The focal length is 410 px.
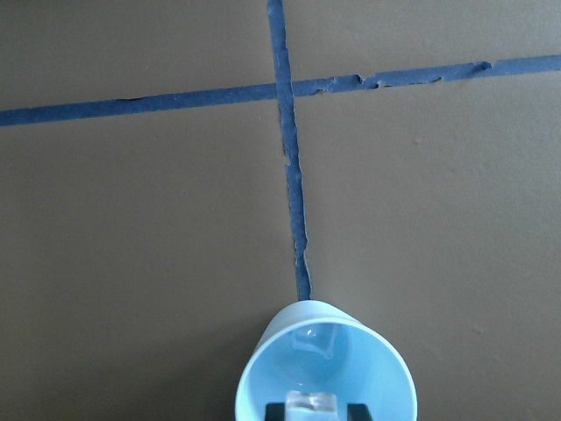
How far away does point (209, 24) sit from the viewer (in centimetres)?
25.4

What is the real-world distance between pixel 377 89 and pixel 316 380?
0.608 feet

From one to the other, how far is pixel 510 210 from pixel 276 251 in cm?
15.0

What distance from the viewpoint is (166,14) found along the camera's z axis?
0.831 ft

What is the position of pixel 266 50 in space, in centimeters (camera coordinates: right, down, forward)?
(-0.9, -9.9, 25.4)

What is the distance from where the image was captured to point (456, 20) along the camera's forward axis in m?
0.256

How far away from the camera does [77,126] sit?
25.3 centimetres

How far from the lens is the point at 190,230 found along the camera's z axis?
25.4cm

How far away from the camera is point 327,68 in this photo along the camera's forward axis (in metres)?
0.255

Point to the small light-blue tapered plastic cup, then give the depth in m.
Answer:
[326,373], 0.250 m

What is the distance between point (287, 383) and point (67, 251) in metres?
0.159

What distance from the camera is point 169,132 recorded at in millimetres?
253

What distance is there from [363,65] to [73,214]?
20.4 cm

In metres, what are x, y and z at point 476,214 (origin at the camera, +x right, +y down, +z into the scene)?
(0.123, 0.003, 0.256)

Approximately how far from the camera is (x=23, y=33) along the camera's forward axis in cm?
25.2
